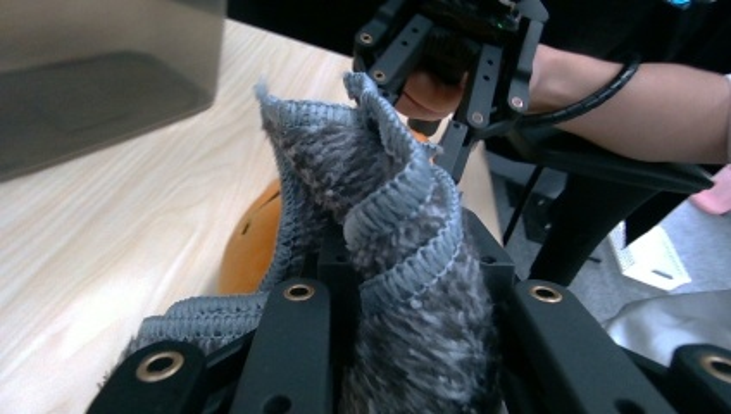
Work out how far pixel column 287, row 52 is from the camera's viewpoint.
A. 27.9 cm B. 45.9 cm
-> B.
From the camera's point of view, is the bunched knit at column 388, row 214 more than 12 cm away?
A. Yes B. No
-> B.
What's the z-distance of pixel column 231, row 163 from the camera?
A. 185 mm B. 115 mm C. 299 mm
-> C.
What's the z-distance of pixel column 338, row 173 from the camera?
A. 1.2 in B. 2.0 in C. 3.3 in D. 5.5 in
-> C.
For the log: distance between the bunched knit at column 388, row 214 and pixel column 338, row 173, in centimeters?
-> 1.8 cm
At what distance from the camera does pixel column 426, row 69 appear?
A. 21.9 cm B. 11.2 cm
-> A.
